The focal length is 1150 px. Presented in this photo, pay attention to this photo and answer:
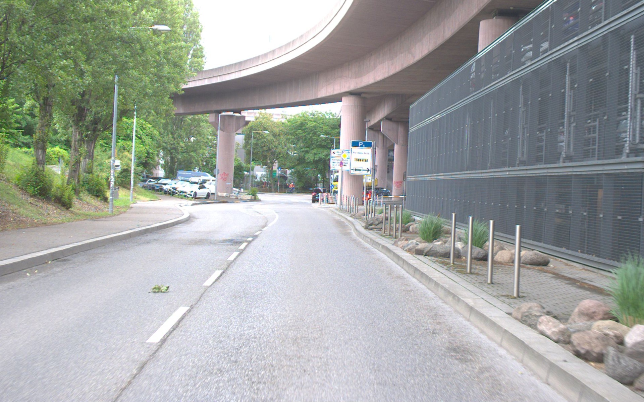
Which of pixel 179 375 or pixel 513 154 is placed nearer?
pixel 179 375

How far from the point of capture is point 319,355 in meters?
10.1

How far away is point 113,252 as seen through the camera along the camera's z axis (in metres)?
24.8

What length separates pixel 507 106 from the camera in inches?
1324

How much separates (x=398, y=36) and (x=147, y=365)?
64.2m

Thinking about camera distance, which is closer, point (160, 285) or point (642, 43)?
point (160, 285)

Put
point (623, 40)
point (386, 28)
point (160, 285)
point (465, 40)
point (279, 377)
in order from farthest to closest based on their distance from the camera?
point (386, 28) → point (465, 40) → point (623, 40) → point (160, 285) → point (279, 377)

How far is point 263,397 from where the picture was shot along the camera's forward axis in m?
8.06

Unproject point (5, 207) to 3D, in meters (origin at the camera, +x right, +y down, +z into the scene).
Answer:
(-10.09, 0.34, 36.95)

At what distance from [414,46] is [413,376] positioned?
61083 millimetres

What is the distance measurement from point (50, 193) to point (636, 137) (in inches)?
1162

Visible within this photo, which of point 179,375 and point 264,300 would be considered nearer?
point 179,375

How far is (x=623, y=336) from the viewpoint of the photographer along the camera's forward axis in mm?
10332

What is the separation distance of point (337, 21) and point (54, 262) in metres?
55.2

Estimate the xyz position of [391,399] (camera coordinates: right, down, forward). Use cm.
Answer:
(50, 141, 807)

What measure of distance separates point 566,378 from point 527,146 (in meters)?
22.3

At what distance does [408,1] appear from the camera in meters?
58.7

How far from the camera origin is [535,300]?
14385mm

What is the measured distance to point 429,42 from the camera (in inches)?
2516

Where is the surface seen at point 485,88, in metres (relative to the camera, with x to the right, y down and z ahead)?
(5.54, -3.59, 38.31)

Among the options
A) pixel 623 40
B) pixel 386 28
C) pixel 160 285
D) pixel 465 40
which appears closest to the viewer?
pixel 160 285

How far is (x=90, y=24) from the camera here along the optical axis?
35.6 meters

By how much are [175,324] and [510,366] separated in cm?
403
